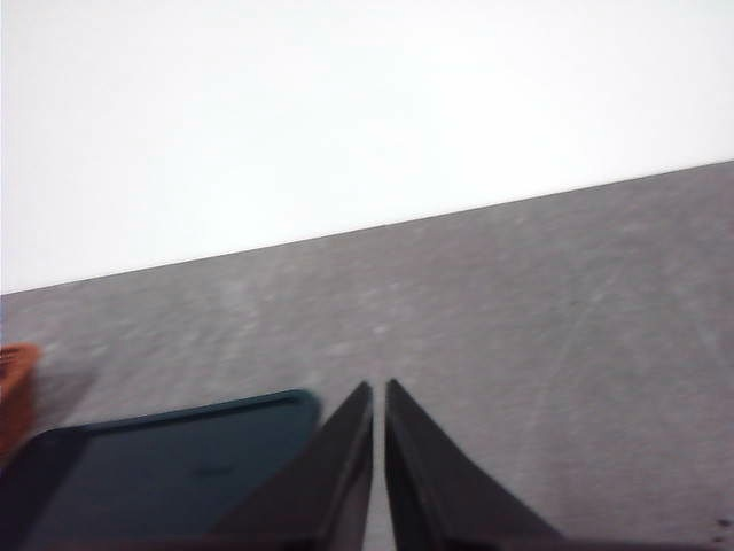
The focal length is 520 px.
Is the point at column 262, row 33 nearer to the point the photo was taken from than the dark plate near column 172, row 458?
no
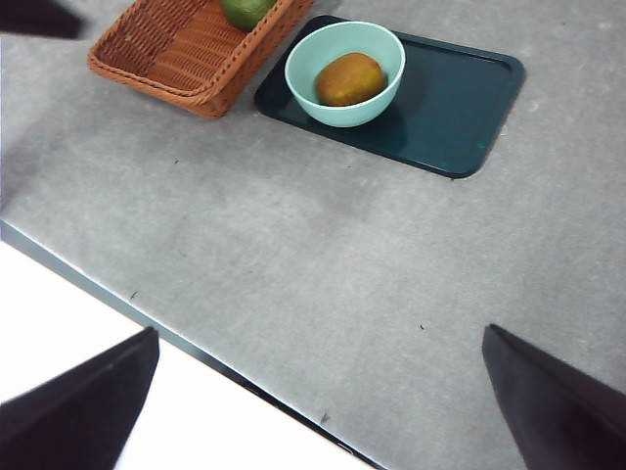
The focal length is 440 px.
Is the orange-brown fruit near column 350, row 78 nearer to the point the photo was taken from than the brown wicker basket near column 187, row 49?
yes
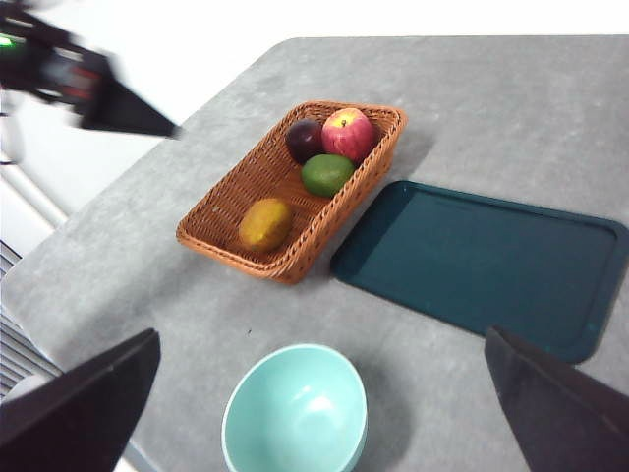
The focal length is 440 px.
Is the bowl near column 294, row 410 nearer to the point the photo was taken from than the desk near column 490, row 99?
yes
